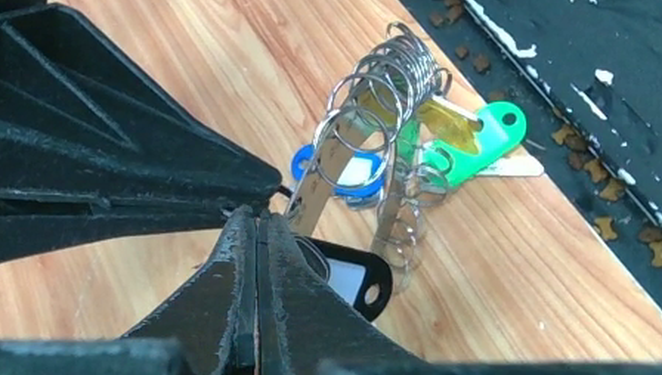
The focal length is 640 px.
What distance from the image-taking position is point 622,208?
0.281 m

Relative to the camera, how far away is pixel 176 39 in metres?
0.372

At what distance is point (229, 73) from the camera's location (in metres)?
0.351

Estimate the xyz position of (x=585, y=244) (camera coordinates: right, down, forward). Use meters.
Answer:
(0.099, 0.022, 0.264)

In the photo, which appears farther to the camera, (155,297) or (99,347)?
(155,297)

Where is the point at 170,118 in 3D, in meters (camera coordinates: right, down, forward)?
(-0.043, -0.018, 0.167)

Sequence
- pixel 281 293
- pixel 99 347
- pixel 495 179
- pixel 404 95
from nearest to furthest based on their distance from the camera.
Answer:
pixel 99 347 → pixel 281 293 → pixel 404 95 → pixel 495 179

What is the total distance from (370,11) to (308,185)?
176 mm

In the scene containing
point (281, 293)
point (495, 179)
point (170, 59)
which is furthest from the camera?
point (170, 59)

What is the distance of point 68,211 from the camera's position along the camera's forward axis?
0.141 m

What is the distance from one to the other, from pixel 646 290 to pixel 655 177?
0.045 m

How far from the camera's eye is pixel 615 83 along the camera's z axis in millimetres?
271

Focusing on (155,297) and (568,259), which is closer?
(568,259)

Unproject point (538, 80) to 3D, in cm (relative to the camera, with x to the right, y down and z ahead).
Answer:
(8.9, -4.7, 28.6)

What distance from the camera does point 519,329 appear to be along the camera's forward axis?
26.8 centimetres

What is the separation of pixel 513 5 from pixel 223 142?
0.184 metres

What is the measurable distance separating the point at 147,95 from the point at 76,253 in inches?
9.42

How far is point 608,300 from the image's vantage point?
0.258 meters

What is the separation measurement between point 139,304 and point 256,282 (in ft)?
0.870

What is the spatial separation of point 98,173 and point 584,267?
199 mm

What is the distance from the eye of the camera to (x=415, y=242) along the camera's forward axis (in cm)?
29.0

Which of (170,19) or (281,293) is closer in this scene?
(281,293)

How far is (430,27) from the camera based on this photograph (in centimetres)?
32.9
